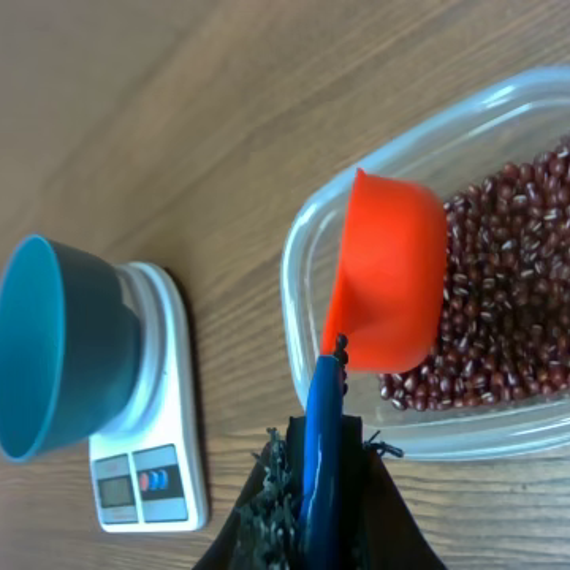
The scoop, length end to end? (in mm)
56mm.
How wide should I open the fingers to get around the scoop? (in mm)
30mm.
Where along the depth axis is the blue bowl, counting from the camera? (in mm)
331mm.
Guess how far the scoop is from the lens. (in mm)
139mm.
